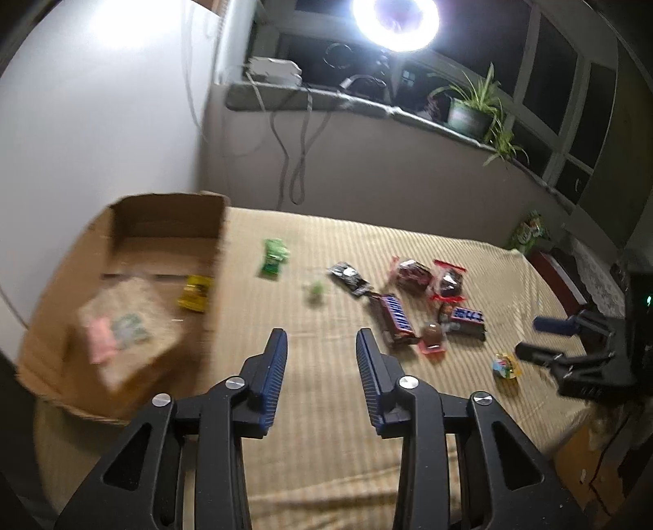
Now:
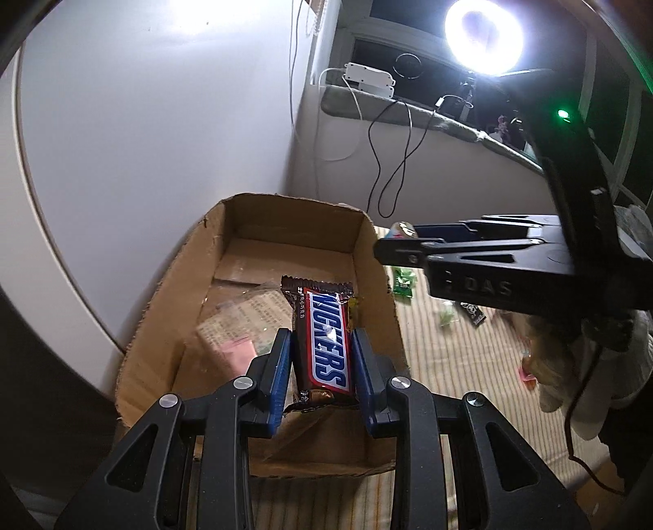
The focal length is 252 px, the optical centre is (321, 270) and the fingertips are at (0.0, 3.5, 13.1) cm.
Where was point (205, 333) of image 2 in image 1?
[81, 314]
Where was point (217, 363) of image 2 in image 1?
[84, 335]
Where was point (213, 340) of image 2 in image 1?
[85, 318]
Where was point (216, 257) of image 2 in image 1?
[105, 255]
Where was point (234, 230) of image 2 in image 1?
[124, 230]
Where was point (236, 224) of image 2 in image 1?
[126, 224]
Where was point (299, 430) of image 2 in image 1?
[141, 382]
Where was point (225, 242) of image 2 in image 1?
[115, 241]
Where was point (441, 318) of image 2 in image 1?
[311, 291]
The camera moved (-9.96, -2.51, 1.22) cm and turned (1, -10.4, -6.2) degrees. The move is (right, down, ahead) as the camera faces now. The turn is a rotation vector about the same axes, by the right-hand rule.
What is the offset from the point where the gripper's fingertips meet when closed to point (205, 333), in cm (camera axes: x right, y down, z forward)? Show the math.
Same point in image 1: (81, 314)
Lens distortion: too large to triangulate
Estimated depth ≈ 16.3 cm
Right of the camera ≈ -8.3 cm
Down from the camera ≈ 4.5 cm
From the fingertips = (right, down, depth) − fingertips = (-8.3, 4.5, 16.3) − (0.0, 3.5, 13.1) = (-8.3, 1.0, 3.2) cm
Would closing now pinch that exact spot? no
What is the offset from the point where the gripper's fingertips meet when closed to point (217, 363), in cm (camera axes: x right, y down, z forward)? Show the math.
Same point in image 1: (84, 335)
Lens distortion: too large to triangulate
Estimated depth ≈ 14.9 cm
Right of the camera ≈ -6.9 cm
Down from the camera ≈ 6.2 cm
From the fingertips = (right, down, depth) − fingertips = (-6.9, 6.2, 14.9) − (0.0, 3.5, 13.1) = (-6.9, 2.7, 1.8) cm
Would closing now pinch that exact spot? no
